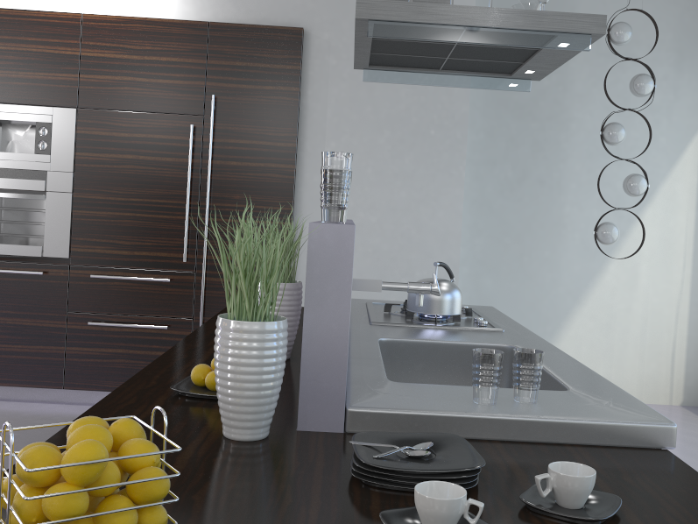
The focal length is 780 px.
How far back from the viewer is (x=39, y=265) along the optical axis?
501 cm

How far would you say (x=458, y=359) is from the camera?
2.69 m

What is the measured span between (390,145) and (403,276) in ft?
2.80

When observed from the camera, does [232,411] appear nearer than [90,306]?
Yes

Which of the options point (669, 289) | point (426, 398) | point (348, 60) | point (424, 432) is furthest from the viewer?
point (669, 289)

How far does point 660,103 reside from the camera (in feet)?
19.2

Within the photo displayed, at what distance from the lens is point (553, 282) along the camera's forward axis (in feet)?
19.5

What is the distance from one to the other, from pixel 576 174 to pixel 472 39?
3374mm

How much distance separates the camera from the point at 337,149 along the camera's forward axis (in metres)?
5.02

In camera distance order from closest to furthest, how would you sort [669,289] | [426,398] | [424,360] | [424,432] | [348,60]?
[424,432] → [426,398] → [424,360] → [348,60] → [669,289]

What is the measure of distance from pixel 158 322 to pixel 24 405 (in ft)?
3.23

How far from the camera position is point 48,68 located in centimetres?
494

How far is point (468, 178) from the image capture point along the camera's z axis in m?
5.89

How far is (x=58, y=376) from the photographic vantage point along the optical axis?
5050 millimetres

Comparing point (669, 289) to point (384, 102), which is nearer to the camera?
point (384, 102)

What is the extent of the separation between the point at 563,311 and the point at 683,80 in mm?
1998

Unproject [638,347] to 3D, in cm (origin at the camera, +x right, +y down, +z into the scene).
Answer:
(224, 66, 597)

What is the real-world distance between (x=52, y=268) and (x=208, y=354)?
292cm

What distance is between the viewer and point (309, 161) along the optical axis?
5030mm

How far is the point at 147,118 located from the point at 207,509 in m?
4.09

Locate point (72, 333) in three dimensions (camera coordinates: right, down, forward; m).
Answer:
(-1.77, 0.45, 5.03)

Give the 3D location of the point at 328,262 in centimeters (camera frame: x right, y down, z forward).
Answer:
(-4, 0, 166)

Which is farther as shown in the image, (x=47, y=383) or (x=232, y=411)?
(x=47, y=383)
